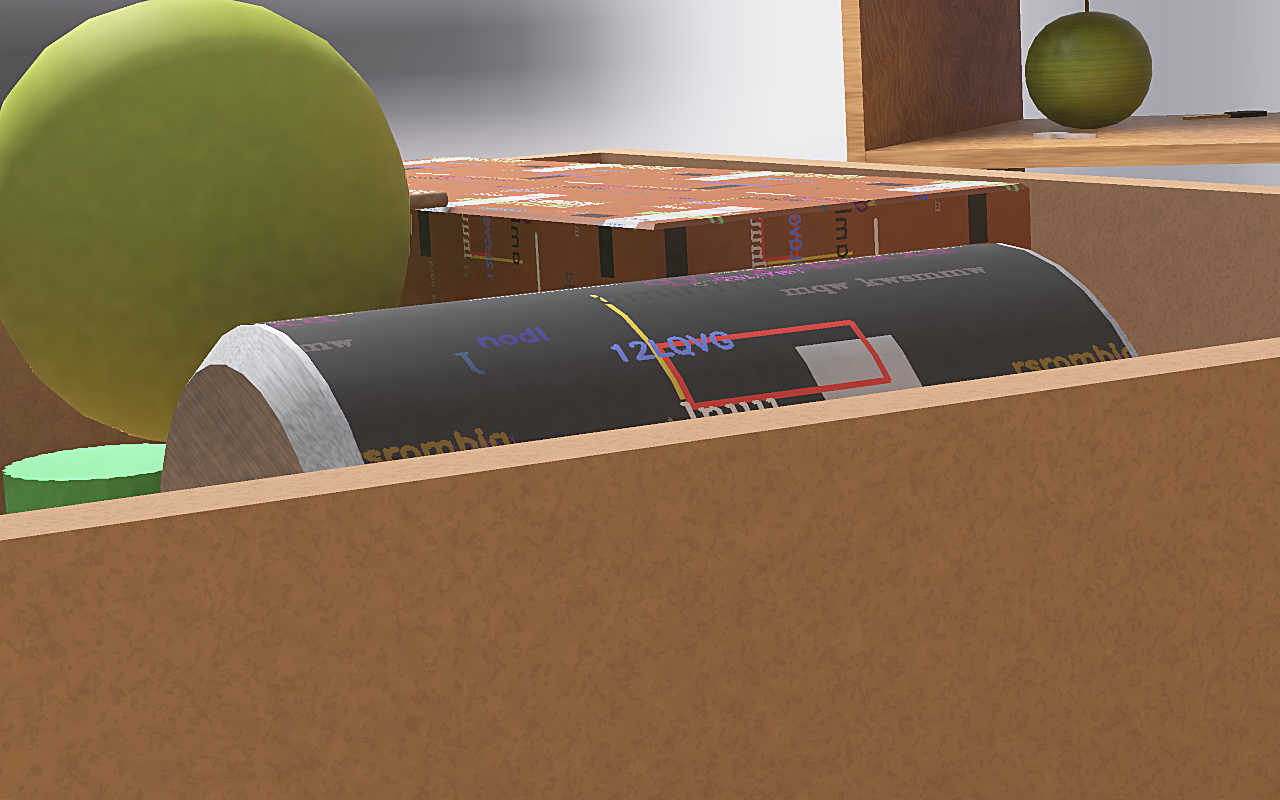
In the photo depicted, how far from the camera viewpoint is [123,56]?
1.221 feet

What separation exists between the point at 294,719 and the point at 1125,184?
276mm

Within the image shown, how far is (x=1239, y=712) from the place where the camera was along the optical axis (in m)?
0.24

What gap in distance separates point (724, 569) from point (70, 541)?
55mm

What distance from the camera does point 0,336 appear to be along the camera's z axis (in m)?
0.55

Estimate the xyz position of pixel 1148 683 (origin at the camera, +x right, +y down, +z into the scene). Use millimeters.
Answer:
(47, 26, 236)

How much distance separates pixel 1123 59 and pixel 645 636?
1.46 m

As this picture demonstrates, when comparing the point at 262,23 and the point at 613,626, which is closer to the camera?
the point at 613,626

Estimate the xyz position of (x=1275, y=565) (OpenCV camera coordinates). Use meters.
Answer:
(0.060, 0.016, 0.241)

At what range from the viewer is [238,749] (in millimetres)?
195

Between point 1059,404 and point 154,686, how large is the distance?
3.33 inches

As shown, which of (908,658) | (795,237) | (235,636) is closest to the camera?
(235,636)

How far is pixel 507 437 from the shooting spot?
0.27m

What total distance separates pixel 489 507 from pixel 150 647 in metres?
0.03

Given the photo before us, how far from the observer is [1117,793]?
23.5 cm

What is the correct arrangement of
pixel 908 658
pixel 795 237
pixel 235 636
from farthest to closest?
1. pixel 795 237
2. pixel 908 658
3. pixel 235 636

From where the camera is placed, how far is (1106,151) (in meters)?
1.48

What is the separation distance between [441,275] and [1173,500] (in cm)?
20.5

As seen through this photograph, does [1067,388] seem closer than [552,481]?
No

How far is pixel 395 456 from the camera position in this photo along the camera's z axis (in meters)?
0.27

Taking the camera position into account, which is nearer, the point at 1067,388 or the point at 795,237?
the point at 1067,388

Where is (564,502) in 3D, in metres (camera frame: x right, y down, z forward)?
(-0.006, 0.008, 0.205)

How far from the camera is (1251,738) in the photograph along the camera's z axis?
0.24 m
